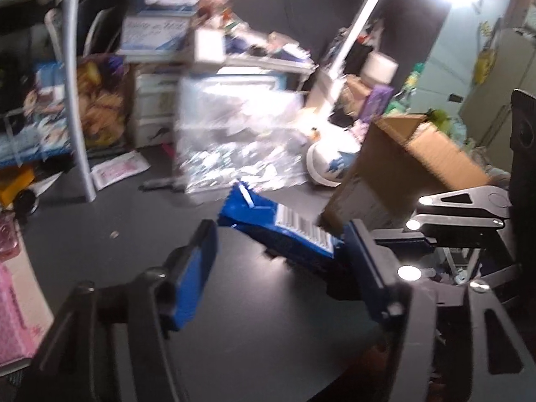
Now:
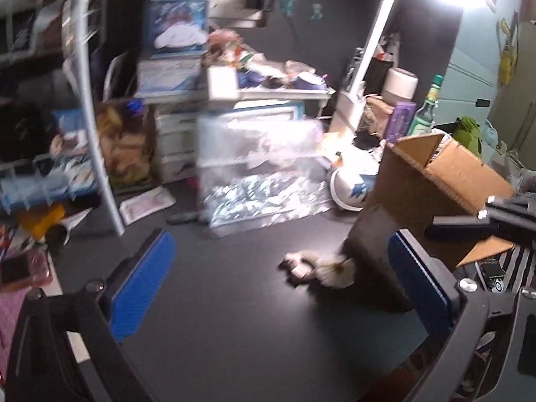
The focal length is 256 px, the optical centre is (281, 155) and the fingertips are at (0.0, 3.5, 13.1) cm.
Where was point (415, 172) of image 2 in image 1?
[399, 148]
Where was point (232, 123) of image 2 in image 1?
[215, 87]
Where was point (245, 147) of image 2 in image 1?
[225, 113]
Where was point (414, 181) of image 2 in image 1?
[396, 157]
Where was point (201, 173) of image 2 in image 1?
[180, 137]
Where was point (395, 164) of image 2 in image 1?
[379, 140]
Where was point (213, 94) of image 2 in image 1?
[199, 55]
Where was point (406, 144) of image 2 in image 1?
[391, 121]
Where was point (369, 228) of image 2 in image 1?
[347, 203]
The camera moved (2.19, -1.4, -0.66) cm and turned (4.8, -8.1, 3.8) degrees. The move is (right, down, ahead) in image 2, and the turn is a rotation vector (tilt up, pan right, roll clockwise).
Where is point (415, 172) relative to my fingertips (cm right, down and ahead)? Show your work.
In image 1: (399, 148)
Lens distortion: too large to triangulate
Estimated depth ≈ 24.0 cm
Right of the camera ≈ 13.9 cm
Down from the camera ≈ 1.8 cm
Offset = (right, down, depth) - fingertips = (13.9, 1.8, 24.0) - (0.0, 3.5, 13.1) = (13.9, -1.7, 10.9) cm
Between the fingers? no
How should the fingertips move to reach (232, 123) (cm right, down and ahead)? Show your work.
In image 1: (215, 87)
Lens distortion: too large to triangulate
Estimated depth ≈ 37.5 cm
Right of the camera ≈ -7.2 cm
Down from the camera ≈ -4.9 cm
Offset = (right, down, depth) - fingertips = (-7.2, -4.9, 37.5) - (0.0, 3.5, 13.1) = (-7.2, -8.4, 24.4) cm
Between the fingers? no
